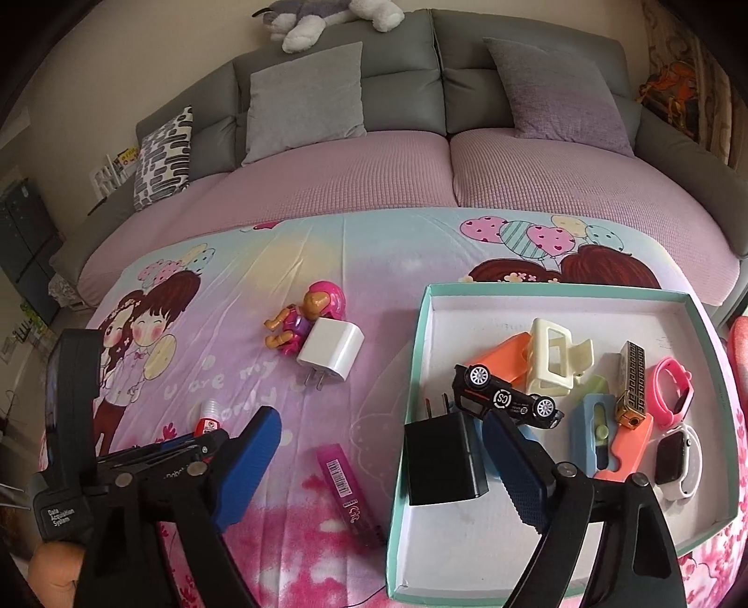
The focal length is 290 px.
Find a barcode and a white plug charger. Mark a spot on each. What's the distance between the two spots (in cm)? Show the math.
Barcode: at (339, 478), depth ≈ 17.3 cm
White plug charger: at (333, 343), depth ≈ 22.4 cm
Gap across the image ≈ 8.9 cm
Depth gap = 22.4 - 17.3 = 5.1 cm
Distance = sqrt(gap across the image^2 + depth gap^2) = sqrt(8.9^2 + 5.1^2) = 10.3 cm
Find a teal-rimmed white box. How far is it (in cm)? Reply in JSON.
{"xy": [463, 319], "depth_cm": 24.2}
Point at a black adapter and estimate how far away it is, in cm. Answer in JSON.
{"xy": [442, 446], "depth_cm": 14.7}
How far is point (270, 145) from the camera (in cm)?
69.4
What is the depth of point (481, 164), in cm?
47.8
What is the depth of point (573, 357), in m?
0.173
